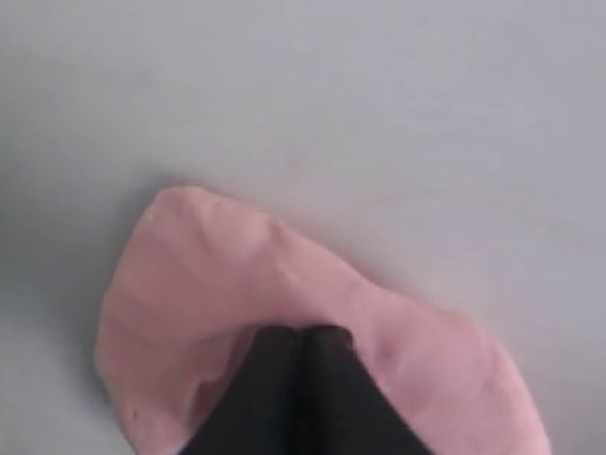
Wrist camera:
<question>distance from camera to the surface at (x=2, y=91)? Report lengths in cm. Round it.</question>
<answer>14</answer>
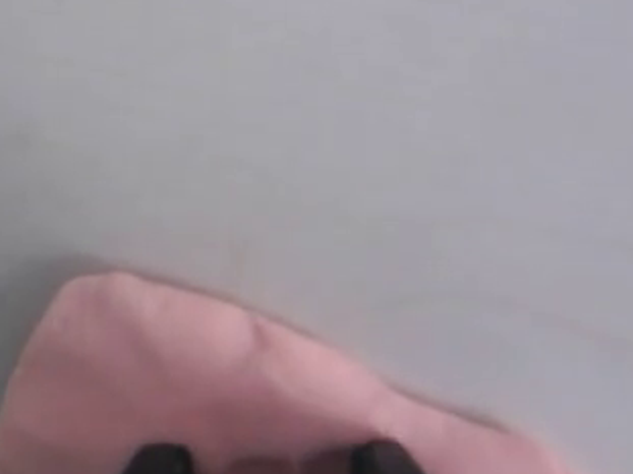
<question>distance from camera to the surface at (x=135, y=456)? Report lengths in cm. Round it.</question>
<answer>11</answer>
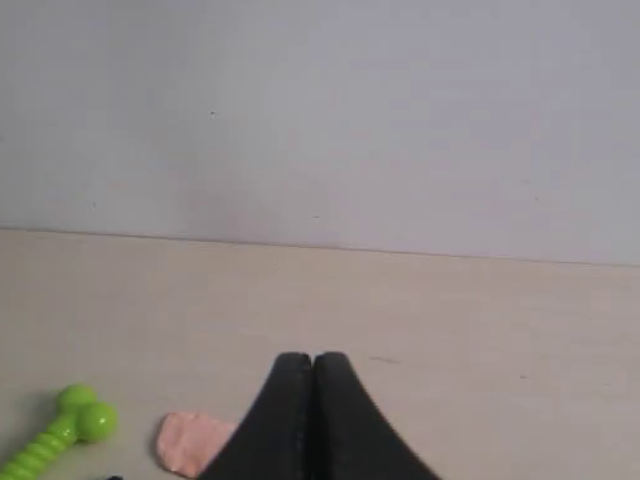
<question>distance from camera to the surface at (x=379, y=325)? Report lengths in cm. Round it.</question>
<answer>59</answer>
